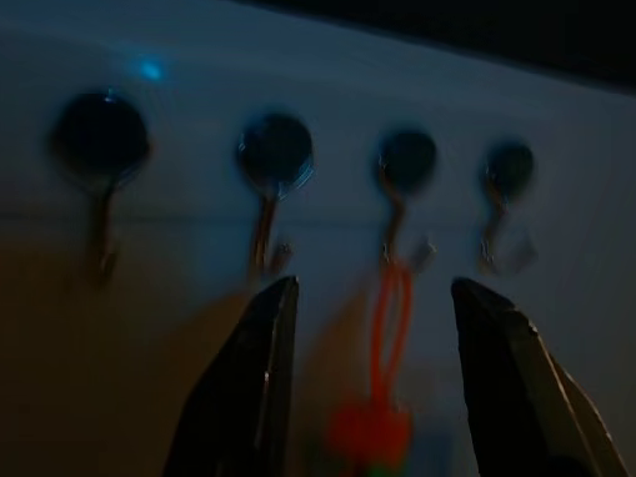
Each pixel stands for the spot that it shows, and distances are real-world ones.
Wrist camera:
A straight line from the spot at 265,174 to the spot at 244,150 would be 0.8 cm long.
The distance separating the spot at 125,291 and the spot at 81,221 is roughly 1.9 cm.
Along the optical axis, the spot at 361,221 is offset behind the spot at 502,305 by 5.0 cm.
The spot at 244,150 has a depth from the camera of 12.2 cm.
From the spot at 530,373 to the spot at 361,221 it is 7.3 cm.
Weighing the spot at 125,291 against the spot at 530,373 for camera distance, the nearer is the spot at 530,373.
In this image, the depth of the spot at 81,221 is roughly 11.0 cm.
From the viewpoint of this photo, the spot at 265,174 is 12.3 cm away.
